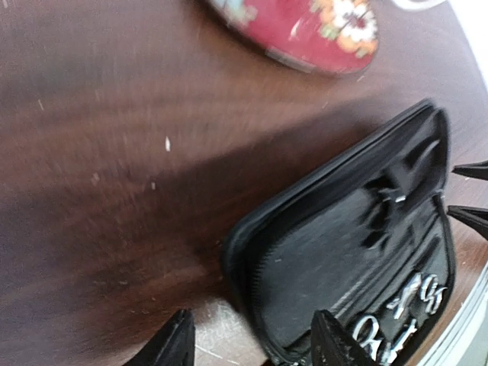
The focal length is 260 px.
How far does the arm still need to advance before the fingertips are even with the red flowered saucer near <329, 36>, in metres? 0.134 metres.
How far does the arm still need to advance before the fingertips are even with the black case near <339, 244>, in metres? 0.047 metres.
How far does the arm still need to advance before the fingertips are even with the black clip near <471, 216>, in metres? 0.094 metres.
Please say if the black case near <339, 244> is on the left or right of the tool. Confirmed: right.
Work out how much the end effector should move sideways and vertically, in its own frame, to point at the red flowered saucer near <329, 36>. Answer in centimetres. The gripper should go 5.7 centimetres right and 12.5 centimetres up.
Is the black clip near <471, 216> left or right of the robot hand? The black clip near <471, 216>? right.
